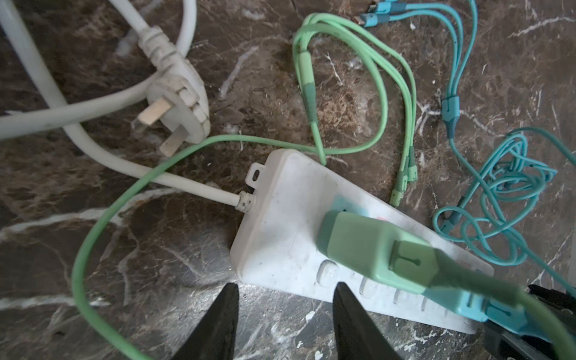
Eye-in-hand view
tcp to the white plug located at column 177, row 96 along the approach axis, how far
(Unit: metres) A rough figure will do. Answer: 0.04 metres from the fingertips.
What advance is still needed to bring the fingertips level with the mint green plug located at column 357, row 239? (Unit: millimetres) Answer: I'd say 20 millimetres.
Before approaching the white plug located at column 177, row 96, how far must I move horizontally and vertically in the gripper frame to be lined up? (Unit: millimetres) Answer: You'd move 51 millimetres to the left and 78 millimetres up.
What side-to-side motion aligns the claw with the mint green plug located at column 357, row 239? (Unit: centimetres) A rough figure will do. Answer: Around 4 centimetres to the right.
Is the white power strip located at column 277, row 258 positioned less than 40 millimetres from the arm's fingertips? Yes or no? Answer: yes
